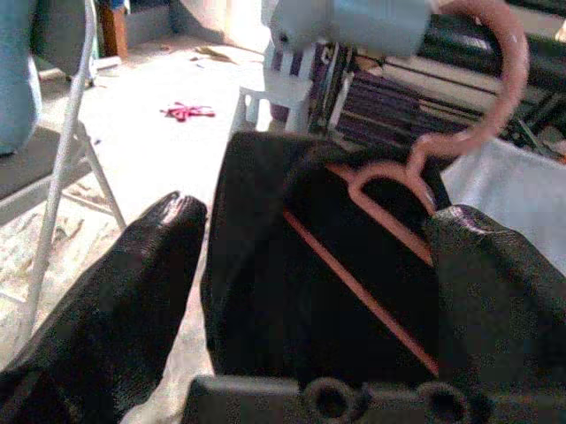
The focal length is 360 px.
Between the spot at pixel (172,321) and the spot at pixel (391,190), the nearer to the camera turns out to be the spot at pixel (172,321).
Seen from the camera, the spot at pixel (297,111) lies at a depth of 1368 millimetres.
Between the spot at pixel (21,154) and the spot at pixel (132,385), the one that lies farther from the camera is the spot at pixel (21,154).
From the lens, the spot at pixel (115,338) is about 60 millimetres away.
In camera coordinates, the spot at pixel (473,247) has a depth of 79 millimetres.
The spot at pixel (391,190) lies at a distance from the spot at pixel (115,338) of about 171 millimetres.
